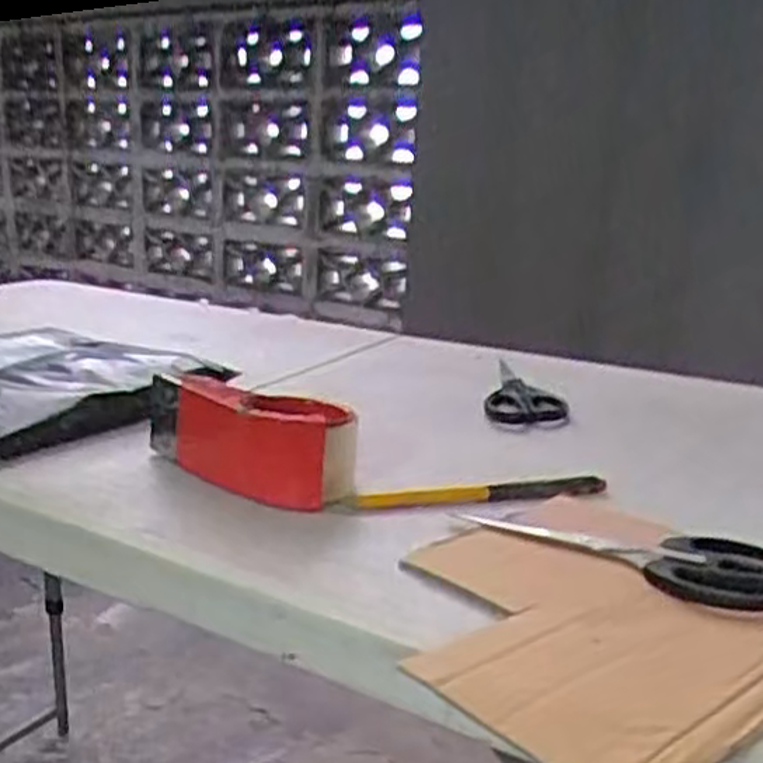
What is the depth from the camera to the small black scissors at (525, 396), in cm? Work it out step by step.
Opposite edges: (499, 374), (569, 419)
Physical span across the line of sight ≈ 7.4 cm
Apparent span = √((569 - 499)² + (419 - 374)²) = 83 px
Focal length ≈ 960 px
Distance = focal length · physical span / apparent span = 960 · 7.4 / 83 = 85.6 cm
